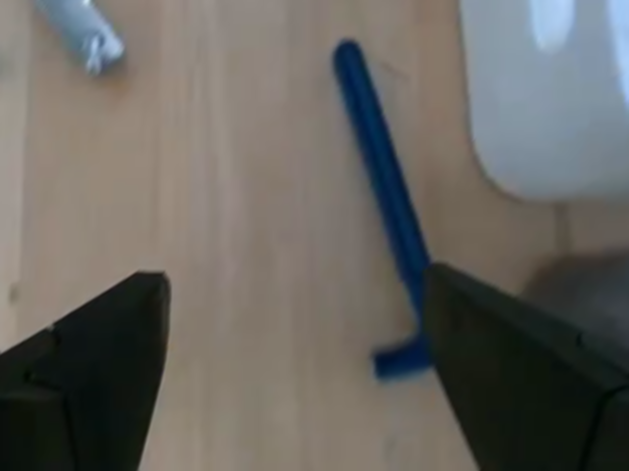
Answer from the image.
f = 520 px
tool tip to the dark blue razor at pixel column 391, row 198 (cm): 8
